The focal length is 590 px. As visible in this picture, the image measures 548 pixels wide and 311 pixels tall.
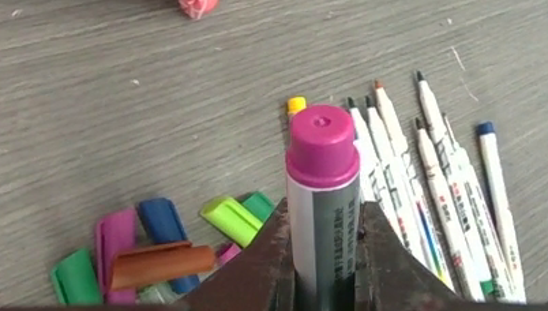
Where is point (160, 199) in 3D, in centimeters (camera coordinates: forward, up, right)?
(25.0, -1.8, -4.6)

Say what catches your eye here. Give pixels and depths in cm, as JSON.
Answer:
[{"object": "pen", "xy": [321, 210], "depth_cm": 9.4}, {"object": "magenta cap", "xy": [322, 147], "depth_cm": 8.8}]

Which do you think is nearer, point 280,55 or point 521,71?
point 280,55

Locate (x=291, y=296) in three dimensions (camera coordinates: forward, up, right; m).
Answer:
(0.096, -0.023, 0.003)

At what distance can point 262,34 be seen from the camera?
29.9cm

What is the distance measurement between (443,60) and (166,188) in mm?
193

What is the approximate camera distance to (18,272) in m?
0.231

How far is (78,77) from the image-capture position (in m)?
0.254

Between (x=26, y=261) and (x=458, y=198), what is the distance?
0.222 metres

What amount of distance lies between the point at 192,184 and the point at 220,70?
5.7 centimetres

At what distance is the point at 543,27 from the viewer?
1.355 ft

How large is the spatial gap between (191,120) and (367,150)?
9.4cm

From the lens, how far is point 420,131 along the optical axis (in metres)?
0.330

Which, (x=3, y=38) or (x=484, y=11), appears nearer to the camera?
(x=3, y=38)

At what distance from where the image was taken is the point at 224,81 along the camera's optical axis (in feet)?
0.934

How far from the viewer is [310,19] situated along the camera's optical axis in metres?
0.315

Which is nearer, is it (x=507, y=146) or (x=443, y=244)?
(x=443, y=244)

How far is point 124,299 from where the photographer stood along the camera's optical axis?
237mm
